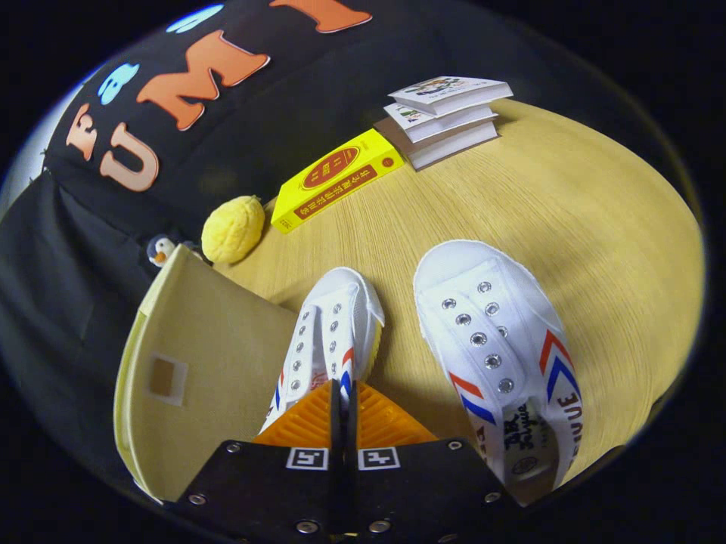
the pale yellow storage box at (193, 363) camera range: 15 cm.
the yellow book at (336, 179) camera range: 40 cm.
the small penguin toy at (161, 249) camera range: 56 cm.
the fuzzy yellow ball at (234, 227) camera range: 48 cm.
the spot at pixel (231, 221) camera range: 48 cm.
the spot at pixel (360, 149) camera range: 44 cm.
